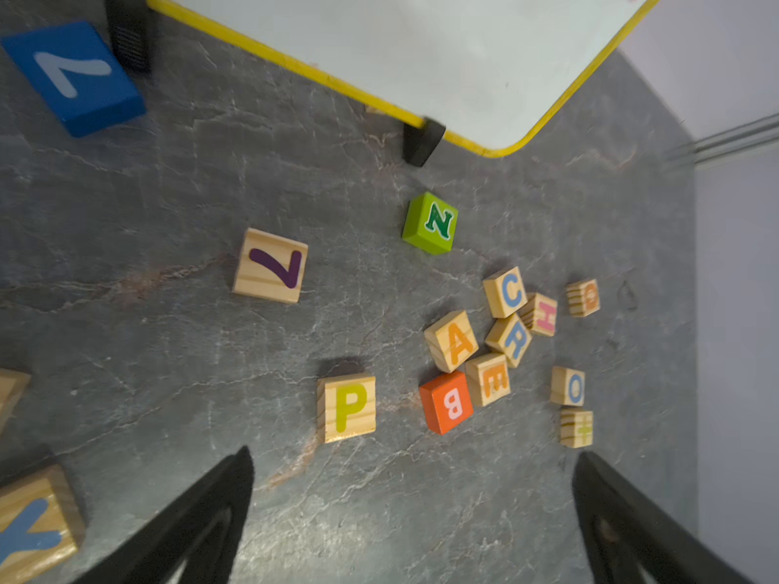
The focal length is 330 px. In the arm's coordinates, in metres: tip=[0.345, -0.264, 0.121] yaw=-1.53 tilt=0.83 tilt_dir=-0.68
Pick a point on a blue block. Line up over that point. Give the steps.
Blue block: pixel (75, 76)
Spot straight below the gripper: (292, 407)
Error right in the picture ≈ -0.094 m
Error up in the picture ≈ 0.132 m
Picture right, in the arm's axes = (cos(yaw), sin(yaw)) = (cos(-1.53), sin(-1.53)) = (0.041, -0.999)
Picture up, in the arm's axes = (-sin(yaw), cos(yaw)) = (0.999, 0.041)
Move = error right × picture right + error up × picture up = -0.094 × (0.041, -0.999) + 0.132 × (0.999, 0.041) = (0.128, 0.099) m
Goal = tip + move = (0.345, -0.264) + (0.128, 0.099) = (0.473, -0.165) m
Length of the move = √(0.128² + 0.099²) = 0.162 m
Already lined up (within 0.02 m)? 0.162 ≥ 0.02, so no
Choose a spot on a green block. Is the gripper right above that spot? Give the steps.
Green block: pixel (430, 222)
Spot straight below the gripper: (292, 407)
Error right in the picture ≈ 0.076 m
Error up in the picture ≈ 0.103 m
Picture right, in the arm's axes = (cos(yaw), sin(yaw)) = (cos(-1.53), sin(-1.53)) = (0.041, -0.999)
Picture up, in the arm's axes = (-sin(yaw), cos(yaw)) = (0.999, 0.041)
Move = error right × picture right + error up × picture up = 0.076 × (0.041, -0.999) + 0.103 × (0.999, 0.041) = (0.106, -0.072) m
Goal = tip + move = (0.345, -0.264) + (0.106, -0.072) = (0.451, -0.336) m
Length of the move = √(0.106² + (-0.072)²) = 0.128 m
Lined up (within 0.02 m)? 0.128 ≥ 0.02, so no
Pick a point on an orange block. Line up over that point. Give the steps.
Orange block: pixel (446, 402)
Spot straight below the gripper: (292, 407)
Error right in the picture ≈ 0.095 m
Error up in the picture ≈ -0.006 m
Picture right, in the arm's axes = (cos(yaw), sin(yaw)) = (cos(-1.53), sin(-1.53)) = (0.041, -0.999)
Picture up, in the arm's axes = (-sin(yaw), cos(yaw)) = (0.999, 0.041)
Move = error right × picture right + error up × picture up = 0.095 × (0.041, -0.999) + (-0.006) × (0.999, 0.041) = (-0.002, -0.095) m
Goal = tip + move = (0.345, -0.264) + (-0.002, -0.095) = (0.343, -0.359) m
Length of the move = √((-0.002)² + (-0.095)²) = 0.095 m
Already lined up (within 0.02 m)? 0.095 ≥ 0.02, so no
